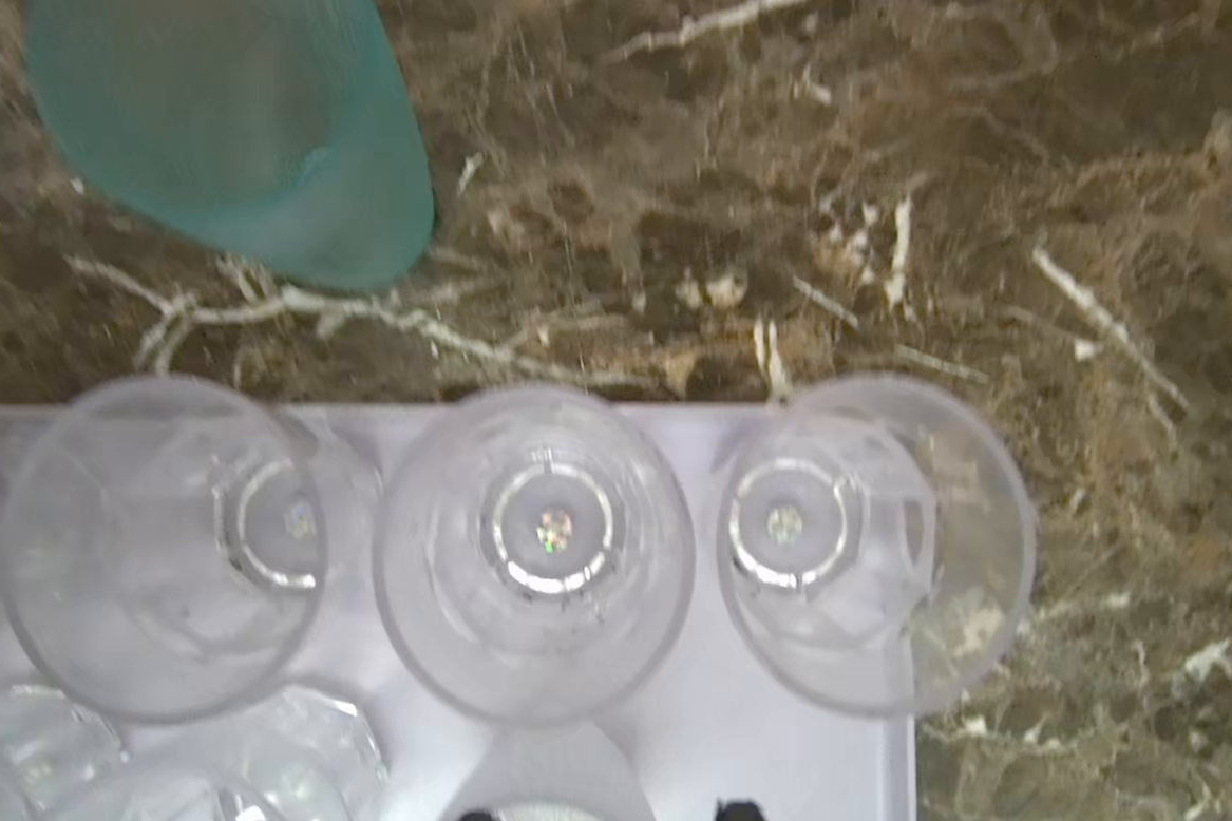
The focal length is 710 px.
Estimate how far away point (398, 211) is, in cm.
22.4
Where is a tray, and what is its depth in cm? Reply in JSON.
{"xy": [719, 740], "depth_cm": 27.3}
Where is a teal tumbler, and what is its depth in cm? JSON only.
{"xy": [220, 89], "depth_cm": 16.6}
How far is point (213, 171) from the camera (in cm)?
16.5
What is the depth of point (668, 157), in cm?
28.2
